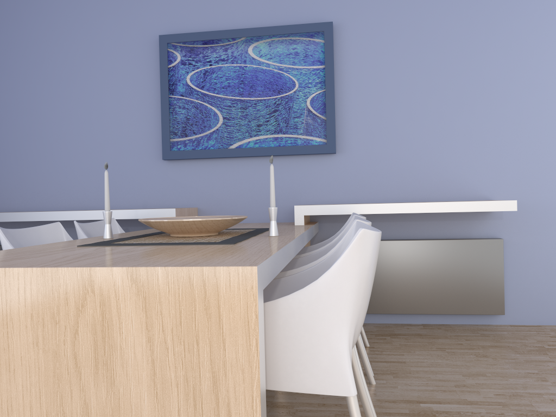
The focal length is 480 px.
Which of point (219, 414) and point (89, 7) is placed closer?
point (219, 414)

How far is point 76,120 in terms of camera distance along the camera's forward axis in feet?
12.0

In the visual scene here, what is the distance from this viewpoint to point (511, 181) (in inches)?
127

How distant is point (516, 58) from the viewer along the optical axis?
3207 millimetres

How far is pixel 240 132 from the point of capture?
3.41 metres

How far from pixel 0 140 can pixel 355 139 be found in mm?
2737

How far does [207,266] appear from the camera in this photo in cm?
112

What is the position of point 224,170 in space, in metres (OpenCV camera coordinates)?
(-0.39, -0.28, 3.50)

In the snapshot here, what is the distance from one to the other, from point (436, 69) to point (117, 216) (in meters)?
2.35

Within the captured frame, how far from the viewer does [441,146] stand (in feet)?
10.8

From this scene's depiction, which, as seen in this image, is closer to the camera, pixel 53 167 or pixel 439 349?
pixel 439 349

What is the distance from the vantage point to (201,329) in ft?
3.67

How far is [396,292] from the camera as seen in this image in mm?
3265

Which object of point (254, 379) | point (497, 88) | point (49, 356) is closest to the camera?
point (254, 379)

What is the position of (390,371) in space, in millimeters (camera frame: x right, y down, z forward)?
(564, 818, 2421)

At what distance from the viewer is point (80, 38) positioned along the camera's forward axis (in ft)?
12.0

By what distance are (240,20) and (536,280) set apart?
2719 mm

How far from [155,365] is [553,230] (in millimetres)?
2958

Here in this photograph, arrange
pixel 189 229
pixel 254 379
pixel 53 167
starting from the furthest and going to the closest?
pixel 53 167 → pixel 189 229 → pixel 254 379

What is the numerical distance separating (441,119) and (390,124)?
13.6 inches

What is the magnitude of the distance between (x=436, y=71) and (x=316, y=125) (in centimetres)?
89

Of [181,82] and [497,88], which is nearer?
[497,88]

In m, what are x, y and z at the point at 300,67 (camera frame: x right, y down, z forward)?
(0.16, -0.98, 3.34)
